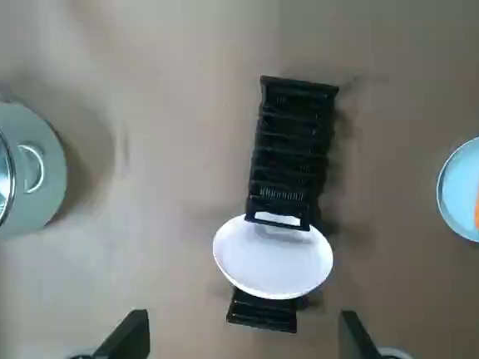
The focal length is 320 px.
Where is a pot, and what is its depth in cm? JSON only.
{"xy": [31, 158], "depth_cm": 48.5}
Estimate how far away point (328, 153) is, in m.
0.566
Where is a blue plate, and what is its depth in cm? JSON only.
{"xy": [459, 178], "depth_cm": 55.6}
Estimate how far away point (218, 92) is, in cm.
56.5
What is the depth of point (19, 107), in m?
0.544
